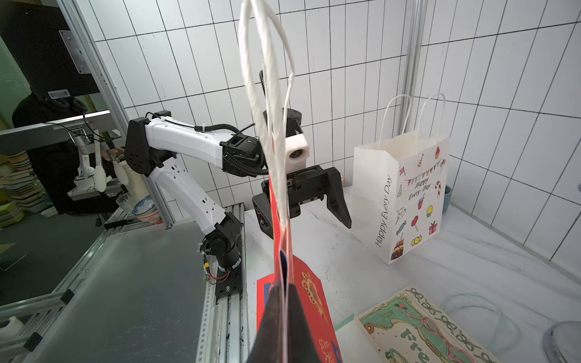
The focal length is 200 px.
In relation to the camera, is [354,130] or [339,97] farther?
[354,130]

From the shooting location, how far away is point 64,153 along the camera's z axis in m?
1.101

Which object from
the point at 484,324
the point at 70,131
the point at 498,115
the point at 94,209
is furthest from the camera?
the point at 94,209

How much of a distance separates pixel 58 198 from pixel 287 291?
1.640m

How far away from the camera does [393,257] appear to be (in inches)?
20.38

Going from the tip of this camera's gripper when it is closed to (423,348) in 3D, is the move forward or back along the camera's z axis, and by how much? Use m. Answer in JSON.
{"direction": "forward", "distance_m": 0.269}

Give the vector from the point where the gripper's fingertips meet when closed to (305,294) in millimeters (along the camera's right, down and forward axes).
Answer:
(13, 13, 26)

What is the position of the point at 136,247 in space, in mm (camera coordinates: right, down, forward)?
(-517, 219, 721)

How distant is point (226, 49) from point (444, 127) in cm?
74.4

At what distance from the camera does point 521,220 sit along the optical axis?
0.523 metres

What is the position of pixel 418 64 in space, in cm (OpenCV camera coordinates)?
(48.9, -39.0, 72.4)

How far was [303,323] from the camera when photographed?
70 millimetres

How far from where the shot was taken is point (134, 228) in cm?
81.8

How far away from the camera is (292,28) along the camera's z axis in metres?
0.629

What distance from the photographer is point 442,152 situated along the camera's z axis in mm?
477

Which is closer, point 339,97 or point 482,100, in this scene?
point 482,100

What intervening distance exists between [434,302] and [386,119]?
0.626 m

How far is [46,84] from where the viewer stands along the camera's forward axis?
592 millimetres

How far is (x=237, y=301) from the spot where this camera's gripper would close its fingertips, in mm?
477

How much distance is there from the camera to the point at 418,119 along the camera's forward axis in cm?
77.3

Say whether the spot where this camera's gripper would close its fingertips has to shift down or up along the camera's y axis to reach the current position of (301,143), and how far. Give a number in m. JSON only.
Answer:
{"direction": "up", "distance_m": 0.096}

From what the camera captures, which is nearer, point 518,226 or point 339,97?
point 518,226

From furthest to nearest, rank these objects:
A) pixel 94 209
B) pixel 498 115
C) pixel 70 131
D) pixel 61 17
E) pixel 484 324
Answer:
pixel 94 209, pixel 70 131, pixel 61 17, pixel 498 115, pixel 484 324

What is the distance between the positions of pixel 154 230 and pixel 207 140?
1.894 feet

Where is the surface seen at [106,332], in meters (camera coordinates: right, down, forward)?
(-0.416, 0.333, 0.479)

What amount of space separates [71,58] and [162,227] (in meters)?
0.586

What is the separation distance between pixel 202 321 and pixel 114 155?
2.318ft
